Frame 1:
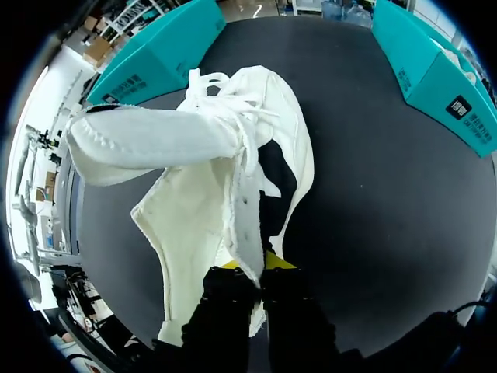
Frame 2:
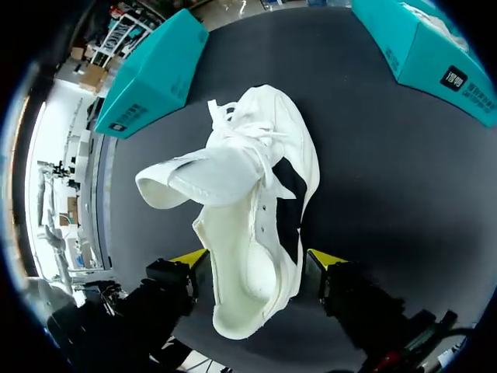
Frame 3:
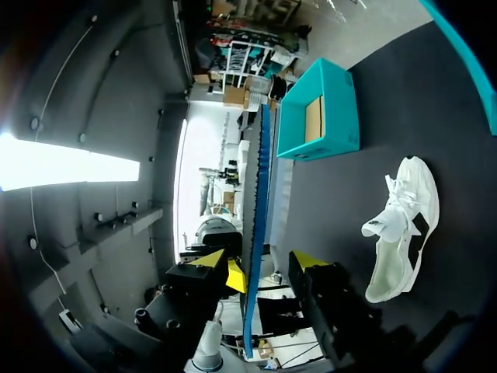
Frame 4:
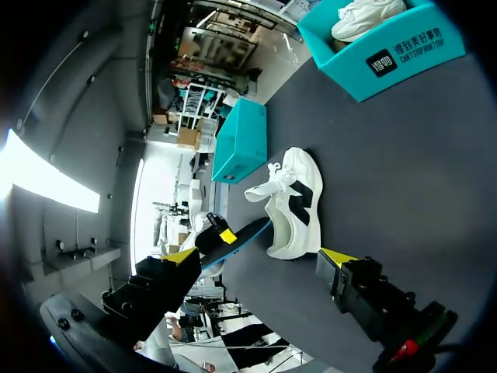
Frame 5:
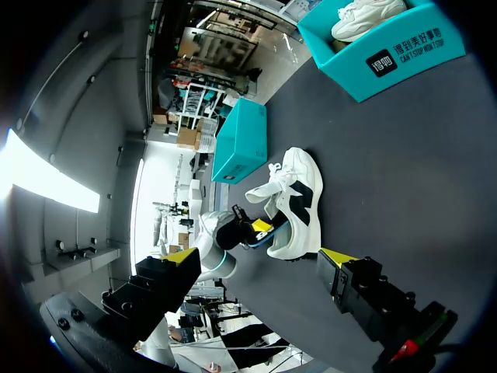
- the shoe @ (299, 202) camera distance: 35.9 cm.
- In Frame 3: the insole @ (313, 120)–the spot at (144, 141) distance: 431.2 cm.
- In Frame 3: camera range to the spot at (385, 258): 22.9 cm.
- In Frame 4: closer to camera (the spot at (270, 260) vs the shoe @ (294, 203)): The shoe @ (294, 203).
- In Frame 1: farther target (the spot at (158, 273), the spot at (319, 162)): The spot at (158, 273).
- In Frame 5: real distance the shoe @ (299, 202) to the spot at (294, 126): 28.7 cm.
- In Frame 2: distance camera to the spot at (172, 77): 24.3 cm.
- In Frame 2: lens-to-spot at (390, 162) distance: 16.1 cm.
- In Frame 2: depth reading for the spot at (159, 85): 22.0 cm.
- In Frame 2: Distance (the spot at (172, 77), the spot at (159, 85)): 4.2 cm.
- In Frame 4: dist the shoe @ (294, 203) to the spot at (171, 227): 421.0 cm.
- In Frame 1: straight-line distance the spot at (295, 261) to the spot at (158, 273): 22.8 cm.
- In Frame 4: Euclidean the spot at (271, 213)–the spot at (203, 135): 281.4 cm.
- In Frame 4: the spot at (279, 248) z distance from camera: 33.8 cm.
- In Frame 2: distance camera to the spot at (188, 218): 27.5 cm.
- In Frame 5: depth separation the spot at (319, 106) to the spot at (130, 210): 324.2 cm.
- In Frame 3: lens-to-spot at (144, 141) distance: 335.2 cm.
